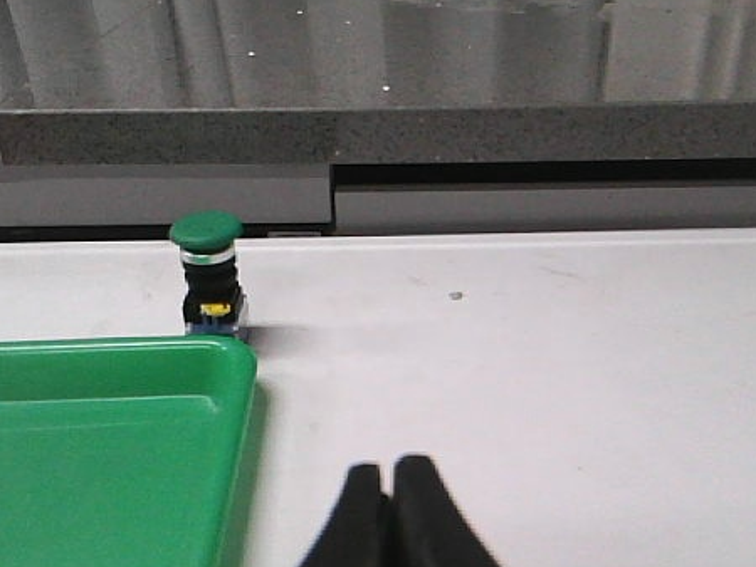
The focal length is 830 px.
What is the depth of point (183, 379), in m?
0.43
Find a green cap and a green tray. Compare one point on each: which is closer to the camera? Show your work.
Green cap: at (209, 232), depth ≈ 43.1 cm
Green tray: at (44, 483), depth ≈ 37.2 cm
Compare the depths: 37.2 < 43.1
Closer to the camera: green tray
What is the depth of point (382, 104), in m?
0.56
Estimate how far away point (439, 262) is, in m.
0.56
